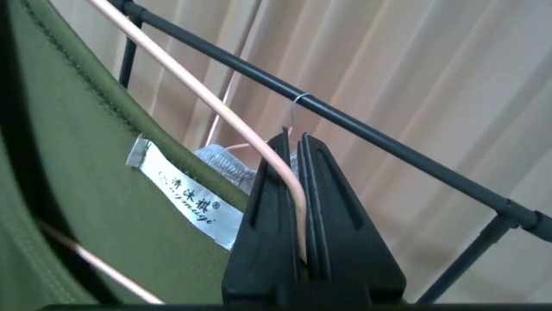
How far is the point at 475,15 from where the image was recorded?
0.486 metres

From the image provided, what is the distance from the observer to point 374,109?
603 millimetres

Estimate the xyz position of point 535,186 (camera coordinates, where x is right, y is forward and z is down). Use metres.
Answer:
(0.550, 0.586, 0.064)

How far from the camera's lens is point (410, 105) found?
0.578m

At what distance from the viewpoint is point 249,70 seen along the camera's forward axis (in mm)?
423

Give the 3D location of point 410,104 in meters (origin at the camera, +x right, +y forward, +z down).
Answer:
(0.281, 0.577, -0.107)

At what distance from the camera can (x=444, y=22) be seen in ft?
1.647

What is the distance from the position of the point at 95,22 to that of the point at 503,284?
1.242 meters

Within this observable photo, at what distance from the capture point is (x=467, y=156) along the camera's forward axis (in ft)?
1.922

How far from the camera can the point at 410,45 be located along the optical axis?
1.743 feet

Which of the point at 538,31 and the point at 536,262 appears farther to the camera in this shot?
the point at 536,262

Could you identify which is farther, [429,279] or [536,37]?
[429,279]

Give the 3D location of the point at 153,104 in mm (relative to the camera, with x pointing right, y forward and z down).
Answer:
(-343, 781, -146)

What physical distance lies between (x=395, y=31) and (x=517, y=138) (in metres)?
0.323

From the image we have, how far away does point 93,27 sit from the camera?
0.724 metres

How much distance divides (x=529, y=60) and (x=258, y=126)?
0.552 meters

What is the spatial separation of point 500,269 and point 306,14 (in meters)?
0.760

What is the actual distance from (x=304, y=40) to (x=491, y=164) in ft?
1.545

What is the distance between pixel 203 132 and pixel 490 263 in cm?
80.4

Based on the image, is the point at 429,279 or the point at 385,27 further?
the point at 429,279

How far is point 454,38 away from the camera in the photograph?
1.666ft
